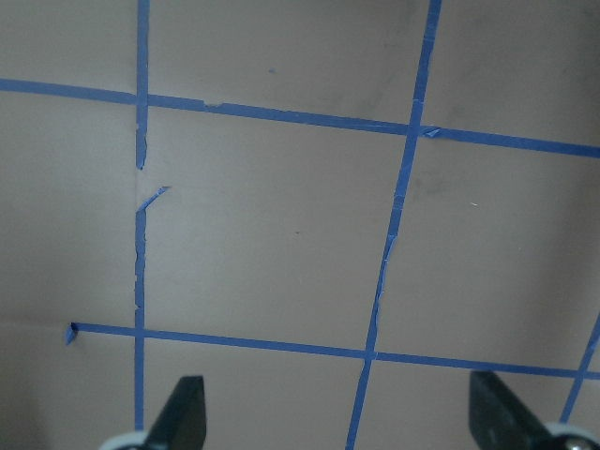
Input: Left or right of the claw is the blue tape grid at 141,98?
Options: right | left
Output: left
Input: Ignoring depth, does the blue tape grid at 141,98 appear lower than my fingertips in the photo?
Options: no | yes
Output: no
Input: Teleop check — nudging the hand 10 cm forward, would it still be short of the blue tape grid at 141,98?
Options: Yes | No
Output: Yes
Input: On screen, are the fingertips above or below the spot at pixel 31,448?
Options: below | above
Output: above
